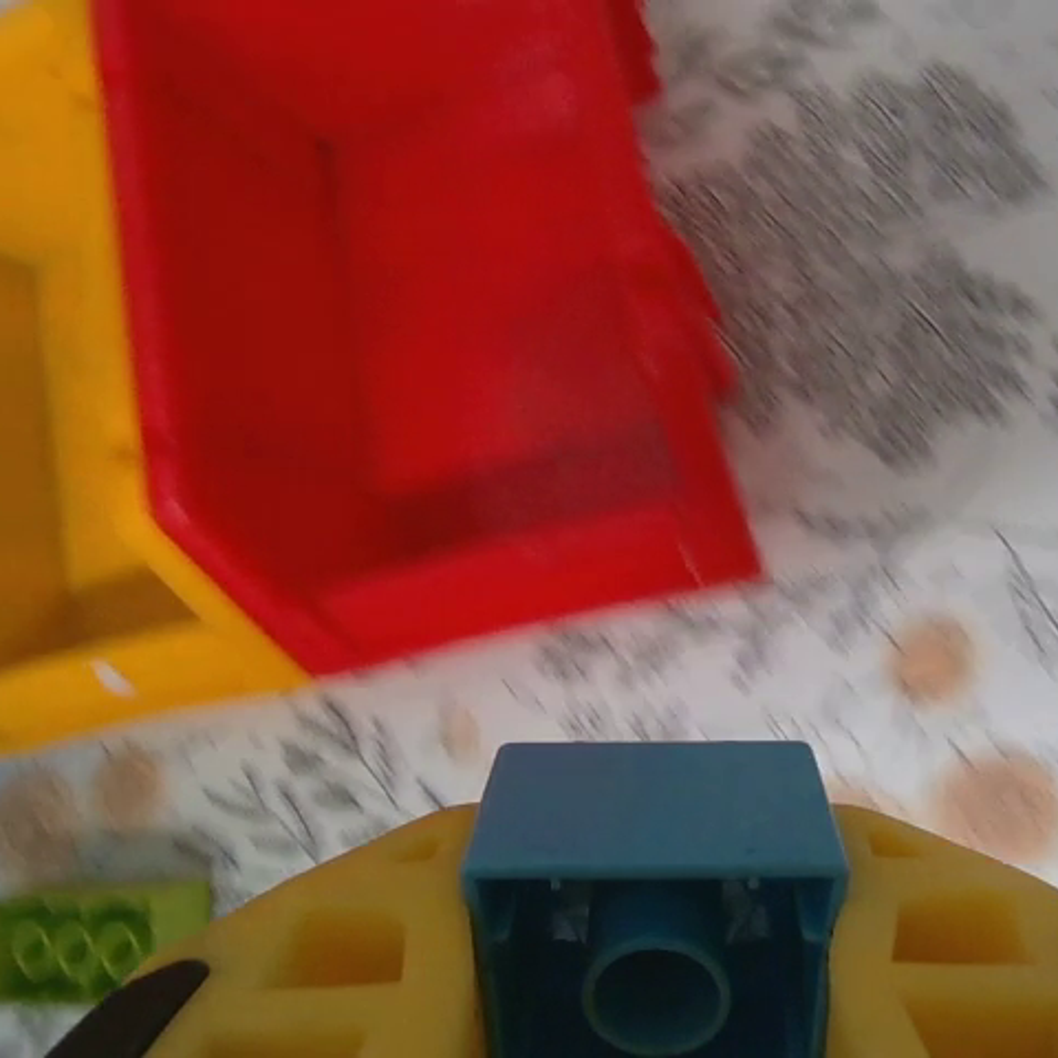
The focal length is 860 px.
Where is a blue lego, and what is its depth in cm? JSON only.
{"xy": [655, 887], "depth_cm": 6.8}
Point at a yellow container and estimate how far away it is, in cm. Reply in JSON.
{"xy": [71, 622], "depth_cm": 27.9}
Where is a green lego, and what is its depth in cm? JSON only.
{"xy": [67, 946], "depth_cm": 24.8}
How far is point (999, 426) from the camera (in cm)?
21.2
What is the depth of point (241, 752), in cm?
26.3
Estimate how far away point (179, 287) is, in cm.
19.5
